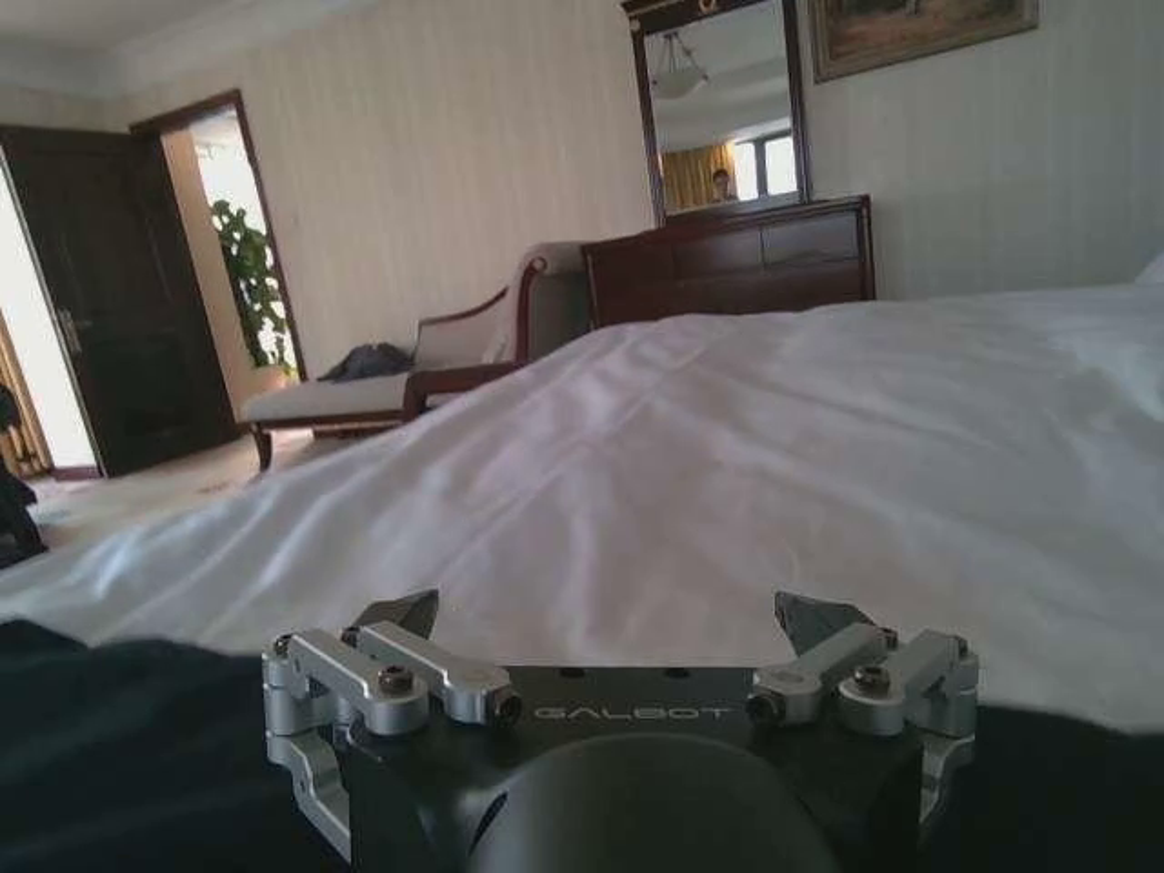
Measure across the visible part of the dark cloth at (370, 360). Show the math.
Real size ≈ 41.1 cm
Endpoints: (335, 366), (409, 355)
Size in pixels = √((409 - 335)² + (366 - 355)²) = 75 px
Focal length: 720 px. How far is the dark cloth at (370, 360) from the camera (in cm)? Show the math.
Depth = focal length · real size / size in pixels = 720 · 41.1 / 75 = 394.6 cm
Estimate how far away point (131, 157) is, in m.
4.397
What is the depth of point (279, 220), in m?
4.235
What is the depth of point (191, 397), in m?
4.655
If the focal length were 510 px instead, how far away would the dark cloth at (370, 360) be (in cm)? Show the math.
Depth = focal length · real size / size in pixels = 510 · 41.1 / 75 = 279.5 cm
